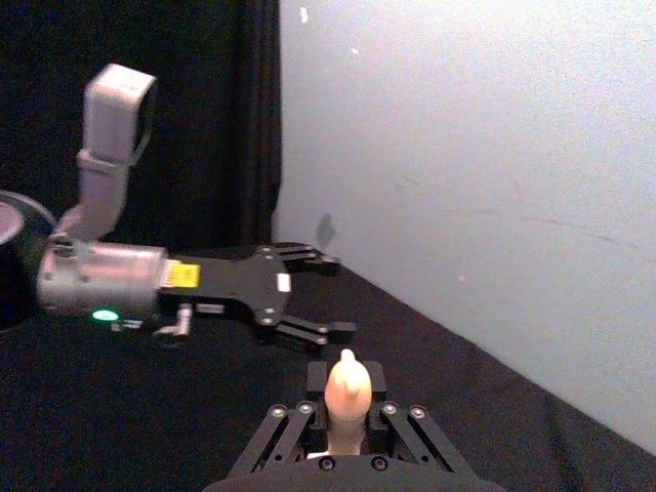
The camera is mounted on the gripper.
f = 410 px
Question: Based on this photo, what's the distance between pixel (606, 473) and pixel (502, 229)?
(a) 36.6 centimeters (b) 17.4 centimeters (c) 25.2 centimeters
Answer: (c) 25.2 centimeters

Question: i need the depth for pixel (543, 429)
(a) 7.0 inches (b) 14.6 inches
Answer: (b) 14.6 inches

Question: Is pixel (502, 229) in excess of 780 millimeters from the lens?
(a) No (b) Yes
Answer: (a) No

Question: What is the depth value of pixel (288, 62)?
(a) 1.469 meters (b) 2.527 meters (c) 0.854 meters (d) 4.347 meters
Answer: (c) 0.854 meters

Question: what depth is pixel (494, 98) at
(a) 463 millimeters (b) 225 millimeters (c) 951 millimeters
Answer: (a) 463 millimeters

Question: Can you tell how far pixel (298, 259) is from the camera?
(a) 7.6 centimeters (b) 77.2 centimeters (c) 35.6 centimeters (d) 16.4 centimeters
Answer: (c) 35.6 centimeters

